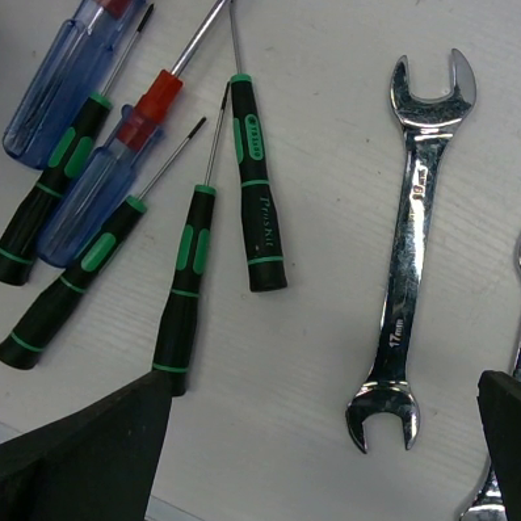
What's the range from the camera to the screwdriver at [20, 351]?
It's roughly 238 millimetres from the lens.
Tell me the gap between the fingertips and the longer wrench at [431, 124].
Looks like 141 millimetres.
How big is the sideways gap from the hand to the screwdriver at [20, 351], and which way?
Looks like 140 millimetres to the left.
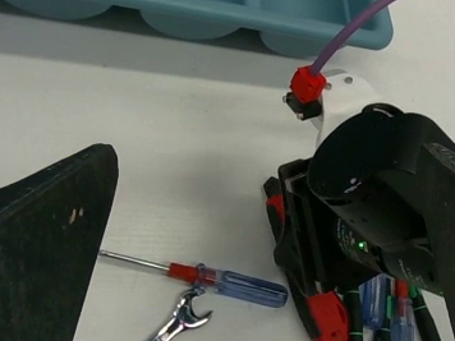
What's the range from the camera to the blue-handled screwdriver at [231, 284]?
It's roughly 402 millimetres from the lens.
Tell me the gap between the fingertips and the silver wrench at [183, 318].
Looks like 290 millimetres.
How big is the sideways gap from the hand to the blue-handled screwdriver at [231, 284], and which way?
Looks like 36 millimetres to the left.
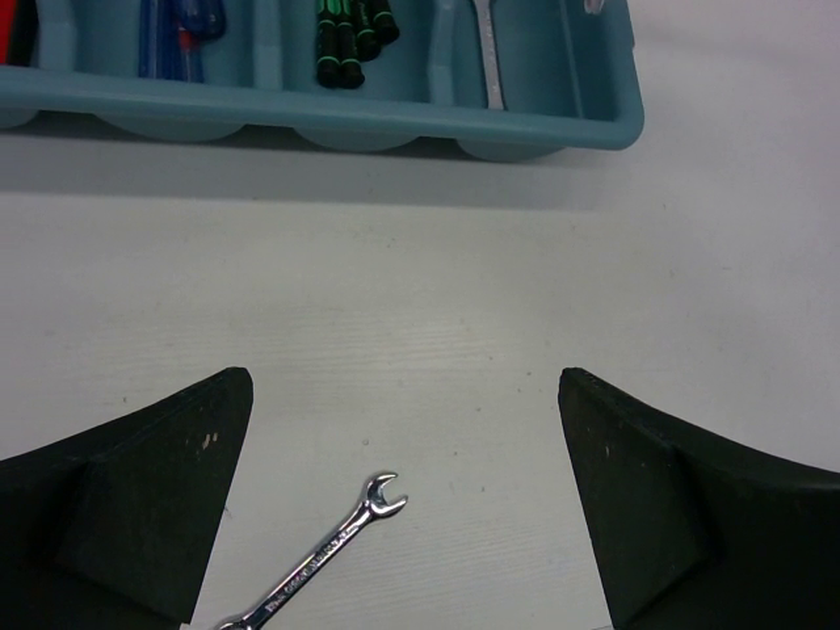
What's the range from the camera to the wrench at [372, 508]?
It's roughly 339 millimetres from the lens.
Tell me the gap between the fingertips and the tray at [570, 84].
Looks like 350 millimetres.
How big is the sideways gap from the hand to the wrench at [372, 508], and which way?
Looks like 28 millimetres to the left.
